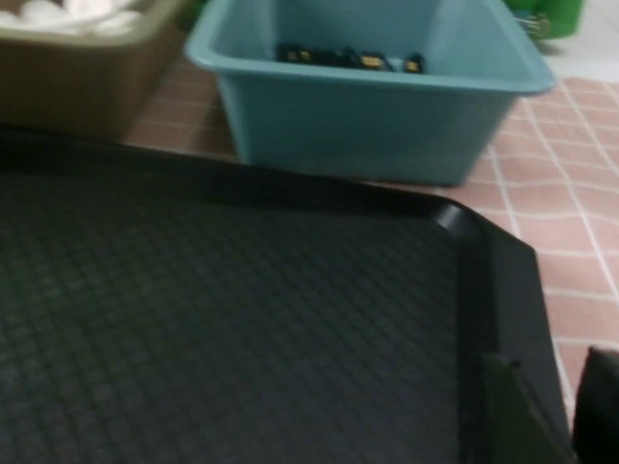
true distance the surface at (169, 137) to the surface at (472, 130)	226 millimetres
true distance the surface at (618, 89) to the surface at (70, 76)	522 millimetres
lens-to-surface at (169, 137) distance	453 millimetres
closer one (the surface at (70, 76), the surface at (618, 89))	The surface at (70, 76)
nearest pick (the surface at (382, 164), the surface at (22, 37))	The surface at (22, 37)
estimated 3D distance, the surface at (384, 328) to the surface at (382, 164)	149 millimetres
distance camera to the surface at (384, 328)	308 millimetres
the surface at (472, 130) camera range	384 millimetres
